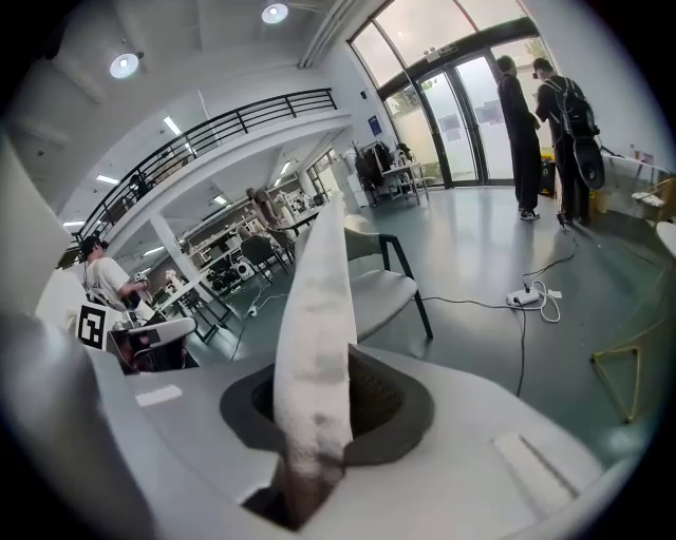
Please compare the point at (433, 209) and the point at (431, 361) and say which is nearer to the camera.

the point at (431, 361)

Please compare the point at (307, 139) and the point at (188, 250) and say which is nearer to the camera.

the point at (188, 250)

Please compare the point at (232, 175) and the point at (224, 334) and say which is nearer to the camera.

the point at (224, 334)

